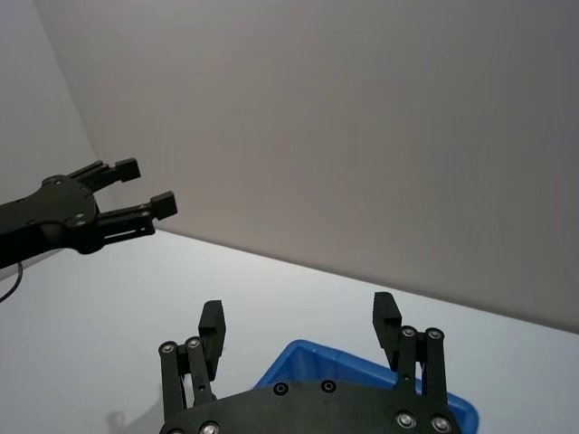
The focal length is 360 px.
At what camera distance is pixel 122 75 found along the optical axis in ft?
2.172

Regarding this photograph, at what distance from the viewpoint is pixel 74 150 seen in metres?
0.797

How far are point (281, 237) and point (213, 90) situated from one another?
26.2 centimetres

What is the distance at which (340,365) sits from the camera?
337 mm

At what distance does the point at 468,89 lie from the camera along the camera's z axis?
0.363 meters

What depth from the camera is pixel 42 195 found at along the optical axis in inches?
10.42

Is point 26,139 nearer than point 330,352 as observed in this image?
No

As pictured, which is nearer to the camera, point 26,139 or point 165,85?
point 165,85

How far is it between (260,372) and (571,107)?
1.406 ft

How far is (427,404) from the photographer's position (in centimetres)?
9.8

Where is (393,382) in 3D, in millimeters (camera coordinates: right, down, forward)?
(92, 144, 309)

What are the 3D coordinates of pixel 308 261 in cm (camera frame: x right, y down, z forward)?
(3.7, 7.5, 60.1)

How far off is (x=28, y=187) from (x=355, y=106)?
702mm

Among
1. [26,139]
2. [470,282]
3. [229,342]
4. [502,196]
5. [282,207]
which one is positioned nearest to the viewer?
[502,196]

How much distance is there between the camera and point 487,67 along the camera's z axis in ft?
1.135

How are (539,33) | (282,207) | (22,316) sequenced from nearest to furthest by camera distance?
(539,33) → (282,207) → (22,316)

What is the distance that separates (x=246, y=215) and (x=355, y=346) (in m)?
0.302

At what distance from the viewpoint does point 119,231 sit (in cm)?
26.4

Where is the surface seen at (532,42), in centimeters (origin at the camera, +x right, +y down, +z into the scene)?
(22.2, -15.9, 31.9)

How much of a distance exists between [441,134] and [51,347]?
24.92 inches

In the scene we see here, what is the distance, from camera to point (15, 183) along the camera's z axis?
28.51 inches

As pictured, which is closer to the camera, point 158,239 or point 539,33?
point 539,33

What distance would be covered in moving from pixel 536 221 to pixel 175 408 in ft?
1.336
